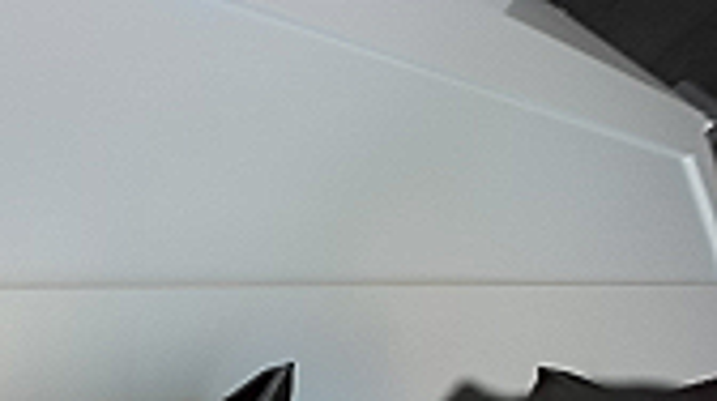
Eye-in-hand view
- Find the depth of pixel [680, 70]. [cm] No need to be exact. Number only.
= 71
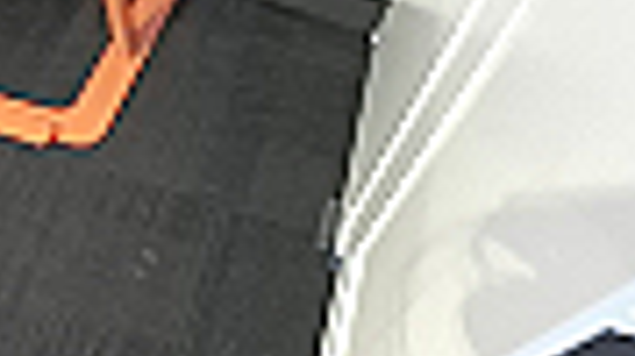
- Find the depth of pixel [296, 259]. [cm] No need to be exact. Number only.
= 104
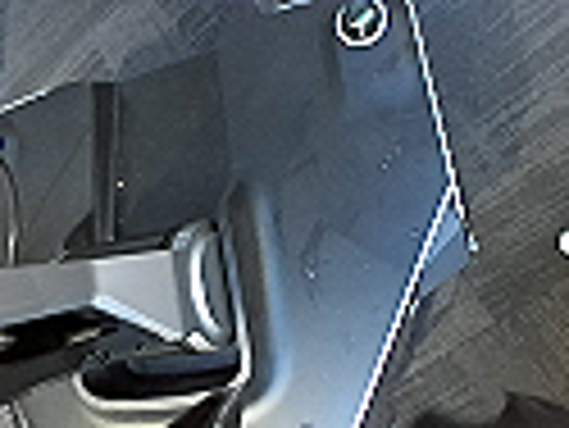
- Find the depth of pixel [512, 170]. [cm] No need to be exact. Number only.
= 62
